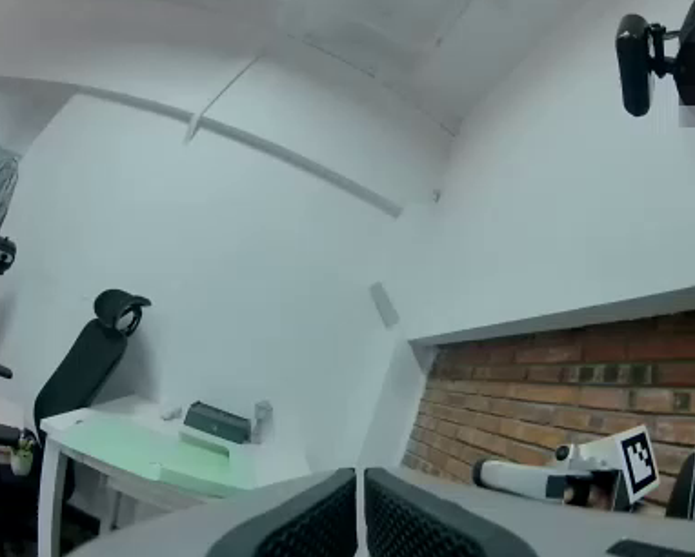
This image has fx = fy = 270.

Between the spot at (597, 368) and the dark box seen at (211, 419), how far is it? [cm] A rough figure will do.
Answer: Approx. 124 cm.
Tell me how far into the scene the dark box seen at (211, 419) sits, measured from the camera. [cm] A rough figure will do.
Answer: Approx. 89 cm.
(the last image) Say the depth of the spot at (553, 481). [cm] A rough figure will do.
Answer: Approx. 15 cm.
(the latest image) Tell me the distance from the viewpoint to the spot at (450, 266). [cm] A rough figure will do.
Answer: Approx. 116 cm.
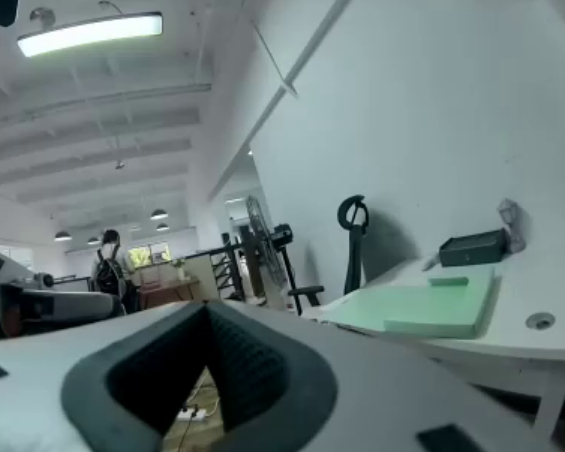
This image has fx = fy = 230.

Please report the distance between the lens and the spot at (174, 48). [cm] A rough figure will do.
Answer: Approx. 200 cm.
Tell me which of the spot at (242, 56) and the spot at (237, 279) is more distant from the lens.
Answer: The spot at (237, 279).
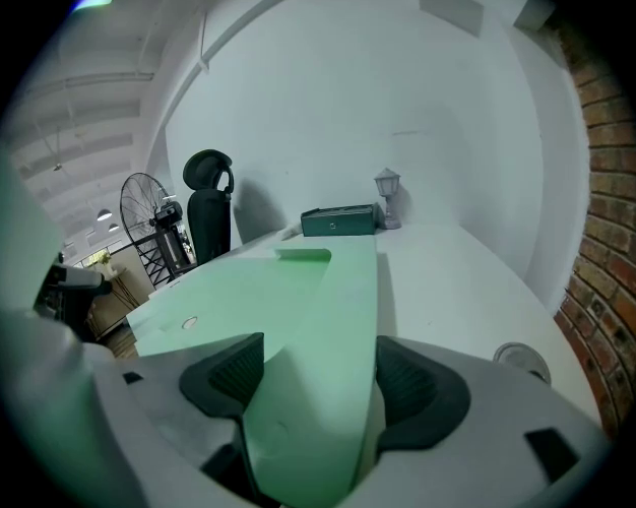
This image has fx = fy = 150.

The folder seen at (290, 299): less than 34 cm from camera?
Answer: Yep.
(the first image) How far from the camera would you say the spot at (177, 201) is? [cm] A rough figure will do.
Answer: Approx. 125 cm.
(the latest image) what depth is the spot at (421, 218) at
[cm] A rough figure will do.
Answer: Approx. 45 cm.
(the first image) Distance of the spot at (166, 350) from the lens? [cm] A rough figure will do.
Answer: Approx. 104 cm.
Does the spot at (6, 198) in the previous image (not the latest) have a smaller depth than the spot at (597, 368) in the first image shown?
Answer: Nope.
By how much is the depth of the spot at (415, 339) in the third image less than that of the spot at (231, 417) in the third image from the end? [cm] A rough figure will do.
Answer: 86 cm.
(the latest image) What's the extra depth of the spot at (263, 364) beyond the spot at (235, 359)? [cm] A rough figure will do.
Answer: Approx. 2 cm.
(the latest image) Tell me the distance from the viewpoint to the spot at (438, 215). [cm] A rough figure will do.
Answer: Approx. 42 cm.
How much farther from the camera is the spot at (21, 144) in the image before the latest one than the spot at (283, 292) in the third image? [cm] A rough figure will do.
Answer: 178 cm.
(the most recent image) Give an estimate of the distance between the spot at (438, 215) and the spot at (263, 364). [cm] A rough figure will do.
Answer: Approx. 58 cm.
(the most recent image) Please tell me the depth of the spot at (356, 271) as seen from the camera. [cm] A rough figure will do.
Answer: Approx. 15 cm.
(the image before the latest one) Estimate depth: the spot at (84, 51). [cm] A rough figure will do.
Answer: Approx. 138 cm.
